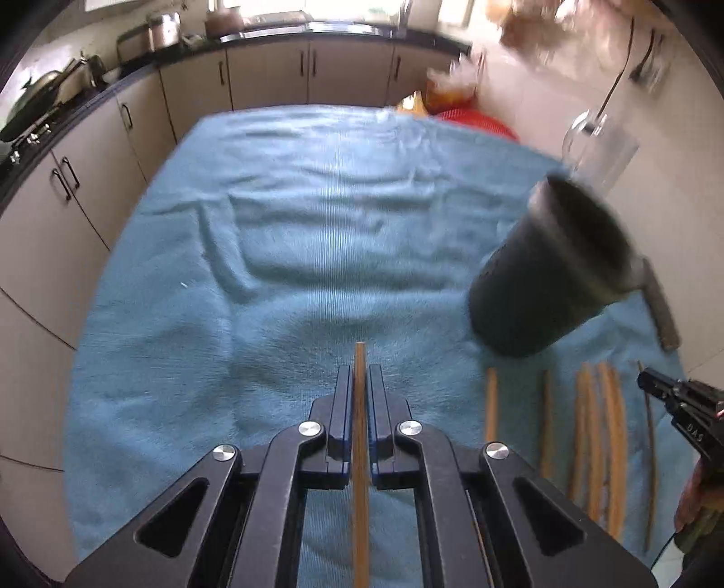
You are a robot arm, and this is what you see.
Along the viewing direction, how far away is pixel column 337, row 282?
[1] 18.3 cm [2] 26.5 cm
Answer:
[1]
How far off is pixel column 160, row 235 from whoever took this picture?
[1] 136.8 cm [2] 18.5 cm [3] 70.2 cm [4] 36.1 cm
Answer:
[2]
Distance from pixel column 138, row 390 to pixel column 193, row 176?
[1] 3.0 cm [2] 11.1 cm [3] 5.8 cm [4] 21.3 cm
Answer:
[4]
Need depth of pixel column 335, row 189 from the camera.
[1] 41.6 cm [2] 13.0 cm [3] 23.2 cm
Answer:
[3]
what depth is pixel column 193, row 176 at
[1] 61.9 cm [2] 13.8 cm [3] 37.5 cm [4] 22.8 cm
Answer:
[4]
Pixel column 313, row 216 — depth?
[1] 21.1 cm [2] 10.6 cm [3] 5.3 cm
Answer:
[1]
